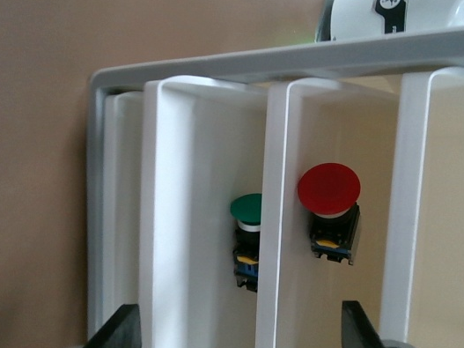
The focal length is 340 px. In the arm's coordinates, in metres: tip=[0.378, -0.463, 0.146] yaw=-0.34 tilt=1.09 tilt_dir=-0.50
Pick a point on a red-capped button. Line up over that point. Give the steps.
Red-capped button: at (328, 189)
Going straight down, the gripper lands at: (139, 278)
Offset right in the picture ≈ 0.072 m
Offset up in the picture ≈ 0.045 m
Picture right, in the arm's axes = (cos(yaw), sin(yaw)) = (cos(-0.34), sin(-0.34)) = (0.943, -0.333)
Picture up, in the arm's axes = (-sin(yaw), cos(yaw)) = (0.333, 0.943)
Move = offset right × picture right + offset up × picture up = 0.072 × (0.943, -0.333) + 0.045 × (0.333, 0.943) = (0.083, 0.018) m
New position = tip + move = (0.378, -0.463) + (0.083, 0.018) = (0.461, -0.445) m
Distance to move = √(0.083² + 0.018²) = 0.085 m
Lined up to begin with (within 0.02 m)? 0.085 ≥ 0.02, so no
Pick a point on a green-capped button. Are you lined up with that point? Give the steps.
Green-capped button: at (246, 207)
Going straight down, the gripper lands at: (139, 278)
Offset right in the picture ≈ 0.093 m
Offset up in the picture ≈ 0.018 m
Picture right, in the arm's axes = (cos(yaw), sin(yaw)) = (cos(-0.34), sin(-0.34)) = (0.943, -0.333)
Picture up, in the arm's axes = (-sin(yaw), cos(yaw)) = (0.333, 0.943)
Move = offset right × picture right + offset up × picture up = 0.093 × (0.943, -0.333) + 0.018 × (0.333, 0.943) = (0.094, -0.014) m
New position = tip + move = (0.378, -0.463) + (0.094, -0.014) = (0.472, -0.477) m
Distance to move = √(0.094² + (-0.014)²) = 0.095 m
Lined up (within 0.02 m)? 0.095 ≥ 0.02, so no
